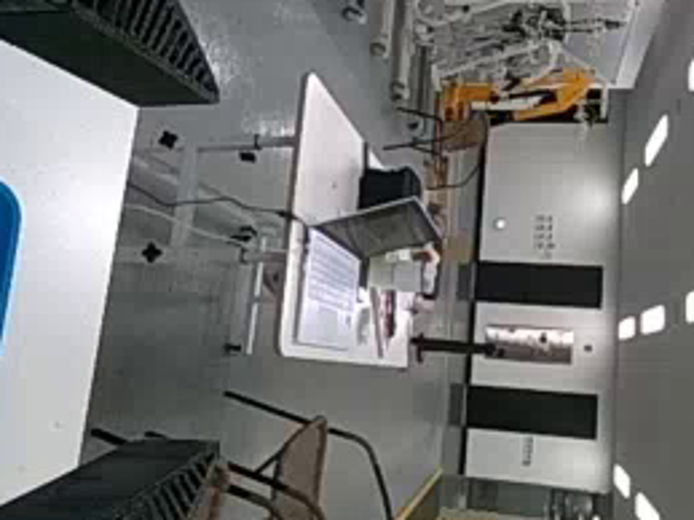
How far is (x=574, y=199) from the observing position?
31.557 ft

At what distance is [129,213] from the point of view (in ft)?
6.01

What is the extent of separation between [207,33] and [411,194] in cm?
112.1

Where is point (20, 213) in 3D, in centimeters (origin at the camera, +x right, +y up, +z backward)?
(-21.4, 3.1, -42.0)

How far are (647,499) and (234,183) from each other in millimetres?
6535

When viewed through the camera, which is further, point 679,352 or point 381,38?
point 679,352

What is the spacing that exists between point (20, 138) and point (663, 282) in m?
7.18

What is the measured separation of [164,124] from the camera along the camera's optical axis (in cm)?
198.8

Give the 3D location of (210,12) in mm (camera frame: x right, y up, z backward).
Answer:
(-480, 893, -2191)

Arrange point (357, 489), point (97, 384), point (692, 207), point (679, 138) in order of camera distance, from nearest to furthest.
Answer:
point (97, 384), point (357, 489), point (692, 207), point (679, 138)

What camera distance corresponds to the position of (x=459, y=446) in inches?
384.09

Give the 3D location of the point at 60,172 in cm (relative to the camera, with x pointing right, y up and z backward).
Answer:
(-24.9, 7.7, -55.5)

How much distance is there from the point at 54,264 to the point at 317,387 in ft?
9.44

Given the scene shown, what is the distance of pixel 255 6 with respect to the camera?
250.0cm

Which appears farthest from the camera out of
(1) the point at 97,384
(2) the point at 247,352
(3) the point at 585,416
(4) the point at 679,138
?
(3) the point at 585,416

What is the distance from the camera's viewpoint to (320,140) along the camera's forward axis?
1.31 metres

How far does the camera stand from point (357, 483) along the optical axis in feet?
14.73

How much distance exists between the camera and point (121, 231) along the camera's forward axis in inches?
70.82

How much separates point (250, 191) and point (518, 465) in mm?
8434

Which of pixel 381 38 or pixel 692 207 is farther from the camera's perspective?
pixel 692 207

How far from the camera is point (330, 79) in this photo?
10.854 ft

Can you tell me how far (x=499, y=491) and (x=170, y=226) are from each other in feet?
28.87

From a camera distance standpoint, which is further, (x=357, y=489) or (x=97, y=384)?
(x=357, y=489)
